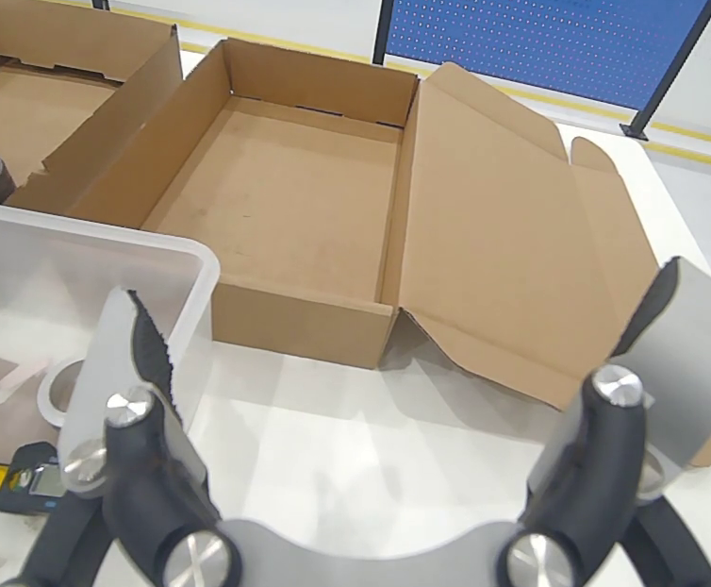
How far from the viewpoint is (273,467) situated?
269 millimetres

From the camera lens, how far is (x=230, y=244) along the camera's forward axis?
36.7 centimetres

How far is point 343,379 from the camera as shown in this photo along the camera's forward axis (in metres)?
0.309

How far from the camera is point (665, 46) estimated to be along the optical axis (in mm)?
1983

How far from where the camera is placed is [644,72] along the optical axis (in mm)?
2092

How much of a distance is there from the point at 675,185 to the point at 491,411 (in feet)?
7.378

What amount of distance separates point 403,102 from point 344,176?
0.120 m

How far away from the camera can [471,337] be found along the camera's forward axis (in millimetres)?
275

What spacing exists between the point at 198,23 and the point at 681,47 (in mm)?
2435

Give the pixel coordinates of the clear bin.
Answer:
[12, 222]

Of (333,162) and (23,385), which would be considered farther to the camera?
(333,162)

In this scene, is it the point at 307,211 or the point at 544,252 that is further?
the point at 307,211

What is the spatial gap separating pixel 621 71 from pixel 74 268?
8.641 feet

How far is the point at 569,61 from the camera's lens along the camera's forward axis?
2128mm

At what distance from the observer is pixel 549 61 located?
7.058ft

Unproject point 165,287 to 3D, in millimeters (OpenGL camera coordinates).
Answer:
(-106, 4, -257)

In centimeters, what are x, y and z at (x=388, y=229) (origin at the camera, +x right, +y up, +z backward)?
(3.1, 5.7, -40.0)

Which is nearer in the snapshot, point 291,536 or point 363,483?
point 291,536
